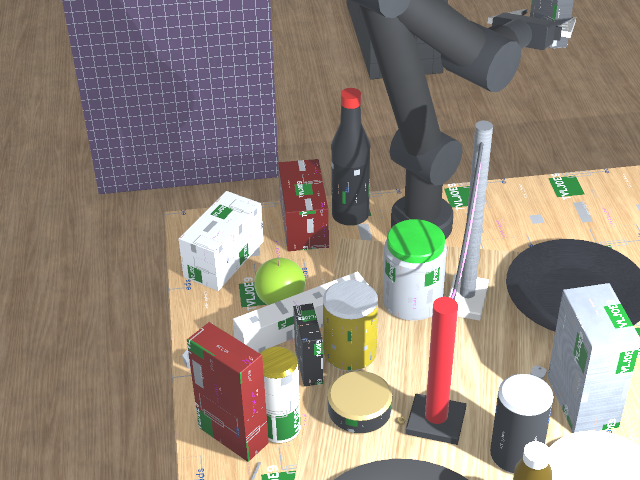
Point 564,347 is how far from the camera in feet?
~4.7 ft.
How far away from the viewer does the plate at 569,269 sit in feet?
~5.5 ft.
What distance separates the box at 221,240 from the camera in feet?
~5.3 ft.
